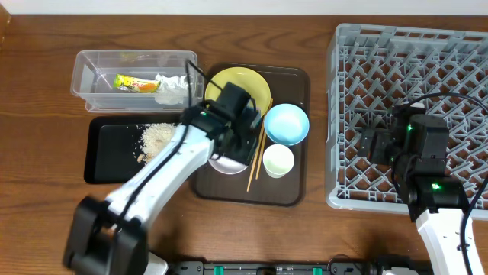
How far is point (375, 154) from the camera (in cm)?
69.5
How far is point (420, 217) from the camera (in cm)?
52.5
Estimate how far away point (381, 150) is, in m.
0.691
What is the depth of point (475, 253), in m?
0.468
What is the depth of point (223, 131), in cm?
58.2
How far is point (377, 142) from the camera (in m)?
0.685
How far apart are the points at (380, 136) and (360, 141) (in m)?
0.045
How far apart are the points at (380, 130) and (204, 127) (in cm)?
36.1
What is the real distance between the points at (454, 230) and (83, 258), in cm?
50.2
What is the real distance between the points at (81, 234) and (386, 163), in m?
0.564
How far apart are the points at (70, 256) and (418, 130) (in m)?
0.544
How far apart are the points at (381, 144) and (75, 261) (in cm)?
56.2
